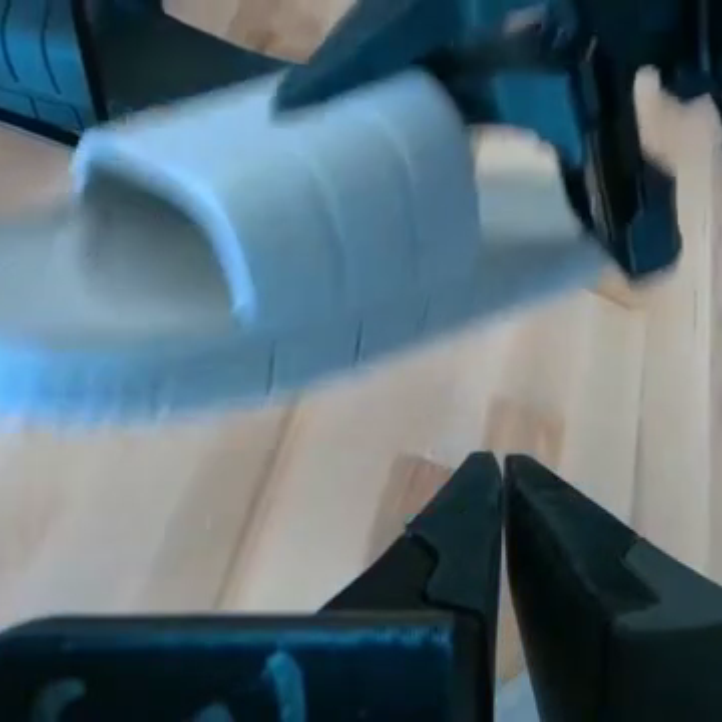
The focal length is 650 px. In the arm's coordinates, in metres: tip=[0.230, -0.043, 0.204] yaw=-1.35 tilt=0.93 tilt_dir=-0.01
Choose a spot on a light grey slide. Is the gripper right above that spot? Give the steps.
Light grey slide: at (261, 213)
Spot straight below the gripper: (330, 651)
Gap right in the picture ≈ -0.048 m
Gap up in the picture ≈ 0.060 m
Picture right, in the arm's axes = (cos(yaw), sin(yaw)) = (cos(-1.35), sin(-1.35)) = (0.219, -0.976)
Picture up, in the arm's axes = (-sin(yaw), cos(yaw)) = (0.976, 0.219)
Move = gap right × picture right + gap up × picture up = -0.048 × (0.219, -0.976) + 0.060 × (0.976, 0.219) = (0.048, 0.060) m
Target = tip + move = (0.230, -0.043) + (0.048, 0.060) = (0.278, 0.017) m
Length of the move = √(0.048² + 0.060²) = 0.077 m
Lined up (within 0.02 m)? 0.077 ≥ 0.02, so no
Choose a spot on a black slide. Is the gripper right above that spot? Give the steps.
Black slide: at (65, 67)
Spot straight below the gripper: (330, 651)
Gap right in the picture ≈ -0.163 m
Gap up in the picture ≈ 0.250 m
Picture right, in the arm's axes = (cos(yaw), sin(yaw)) = (cos(-1.35), sin(-1.35)) = (0.219, -0.976)
Picture up, in the arm's axes = (-sin(yaw), cos(yaw)) = (0.976, 0.219)
Move = gap right × picture right + gap up × picture up = -0.163 × (0.219, -0.976) + 0.250 × (0.976, 0.219) = (0.208, 0.214) m
Target = tip + move = (0.230, -0.043) + (0.208, 0.214) = (0.438, 0.171) m
Length of the move = √(0.208² + 0.214²) = 0.298 m
Lined up (within 0.02 m)? 0.298 ≥ 0.02, so no
